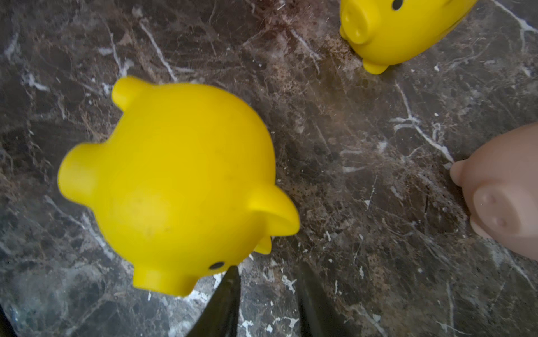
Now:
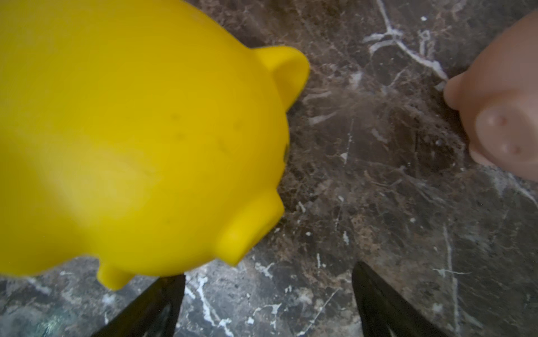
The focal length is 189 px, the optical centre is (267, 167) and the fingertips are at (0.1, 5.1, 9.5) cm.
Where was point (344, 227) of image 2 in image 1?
[361, 262]
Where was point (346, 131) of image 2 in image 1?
[371, 183]
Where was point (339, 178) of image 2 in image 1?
[361, 219]
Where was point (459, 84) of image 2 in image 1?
[462, 168]
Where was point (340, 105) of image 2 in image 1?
[368, 162]
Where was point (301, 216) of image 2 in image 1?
[327, 243]
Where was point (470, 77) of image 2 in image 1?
[470, 164]
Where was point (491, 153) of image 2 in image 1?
[486, 224]
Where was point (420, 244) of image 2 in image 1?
[425, 294]
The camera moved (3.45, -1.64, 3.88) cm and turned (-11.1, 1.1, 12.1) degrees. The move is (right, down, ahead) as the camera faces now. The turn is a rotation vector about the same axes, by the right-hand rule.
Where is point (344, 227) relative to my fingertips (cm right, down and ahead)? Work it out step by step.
In image 1: (361, 262)
Lens distortion: small, but non-square pixels can throw off triangulation
Depth by eye ≈ 14.9 cm
Right of the camera ≈ 6.0 cm
Down from the camera ≈ 4.4 cm
Offset = (right, down, depth) - fingertips = (6.0, 4.4, 14.9) - (0.1, 5.1, 9.5) = (5.9, -0.7, 5.4) cm
Between the fingers? no
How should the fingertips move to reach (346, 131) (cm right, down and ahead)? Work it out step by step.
In image 1: (371, 183)
Lens distortion: small
Corrected for the turn = (371, 183) rotated by (11.1, -1.1, -12.1) degrees = (365, 125)
Shift in x = 365 - 346 = 19 px
Pixels from centre = 365 - 267 = 98 px
Depth = (focal length * move right - pixels from centre * move ahead) / shift = (189 * 3.45 - 98 * 3.88) / 19 = (652.05 - 380.24) / 19 = 271.81 / 19 = 14.3 cm
Right of the camera = (x - centre x) * depth / focal length = (346 - 267) * 14.3 / 189 = 6.0 cm
Down from the camera = (y - centre y) * depth / focal length = (131 - 167) * 14.3 / 189 = -2.7 cm
Offset = (right, down, depth) - fingertips = (6.0, -2.7, 14.3) - (0.1, 5.1, 9.5) = (5.9, -7.8, 4.8) cm
Between the fingers? no
